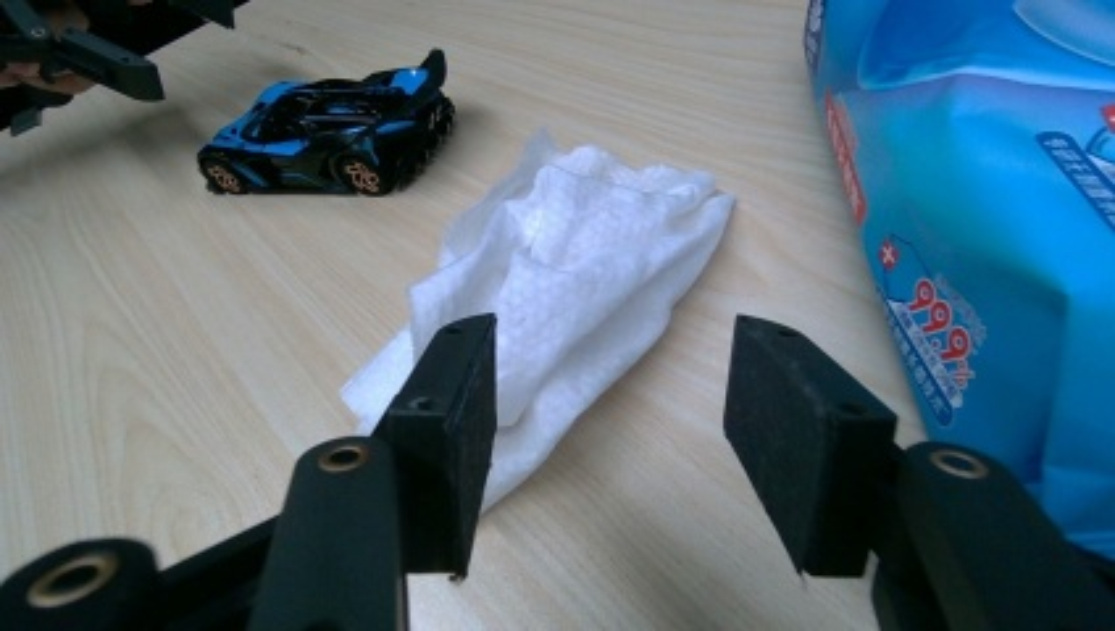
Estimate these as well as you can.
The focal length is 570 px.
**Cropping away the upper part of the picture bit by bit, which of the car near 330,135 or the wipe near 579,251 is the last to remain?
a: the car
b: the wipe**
b

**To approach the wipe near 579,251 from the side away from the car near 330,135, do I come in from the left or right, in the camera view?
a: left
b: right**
b

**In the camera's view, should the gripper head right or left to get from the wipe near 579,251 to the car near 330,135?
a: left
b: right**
a

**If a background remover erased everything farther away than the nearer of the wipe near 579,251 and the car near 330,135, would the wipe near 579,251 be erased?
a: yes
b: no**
b

